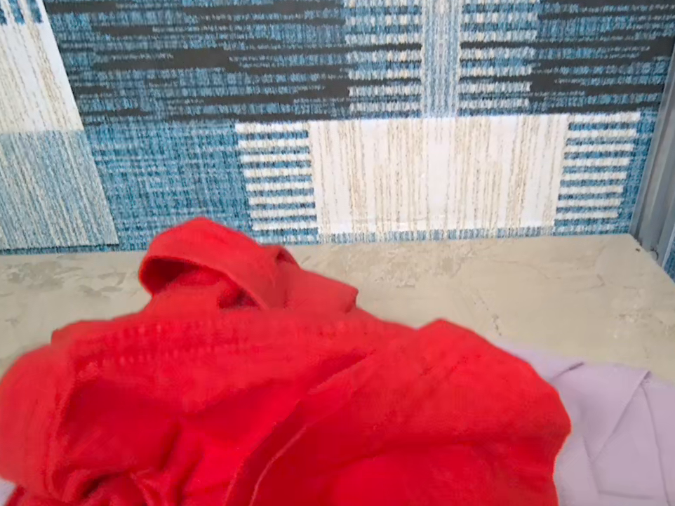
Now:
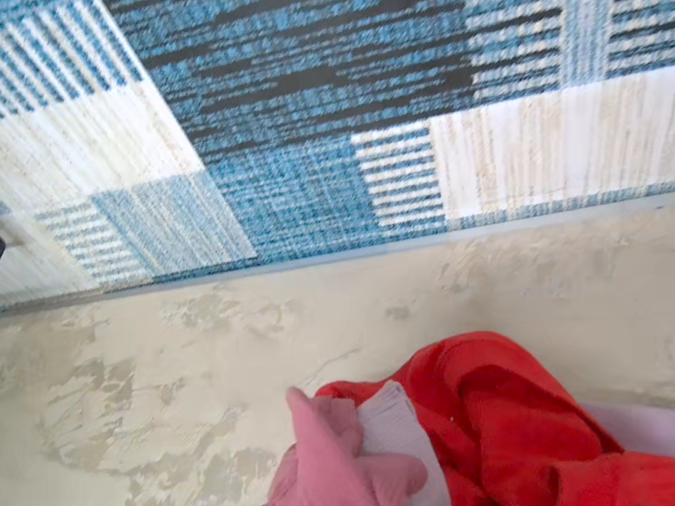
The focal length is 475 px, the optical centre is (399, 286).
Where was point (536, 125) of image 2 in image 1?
[402, 148]
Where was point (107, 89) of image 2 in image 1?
[2, 23]
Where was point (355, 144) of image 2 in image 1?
[238, 133]
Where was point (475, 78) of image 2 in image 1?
[351, 91]
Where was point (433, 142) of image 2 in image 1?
[311, 147]
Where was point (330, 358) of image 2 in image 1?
hidden
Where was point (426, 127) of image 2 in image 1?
[306, 129]
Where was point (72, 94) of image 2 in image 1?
out of view
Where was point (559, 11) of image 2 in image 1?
[419, 46]
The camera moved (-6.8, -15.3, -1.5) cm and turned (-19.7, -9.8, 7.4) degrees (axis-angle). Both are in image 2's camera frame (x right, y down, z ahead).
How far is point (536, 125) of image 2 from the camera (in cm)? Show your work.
In image 1: (402, 148)
Lens distortion: small, but non-square pixels can throw off triangulation
Depth ≈ 41.1 cm
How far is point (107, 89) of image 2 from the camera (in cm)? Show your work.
In image 1: (2, 23)
Lens distortion: small, but non-square pixels can throw off triangulation
Depth ≈ 38.5 cm
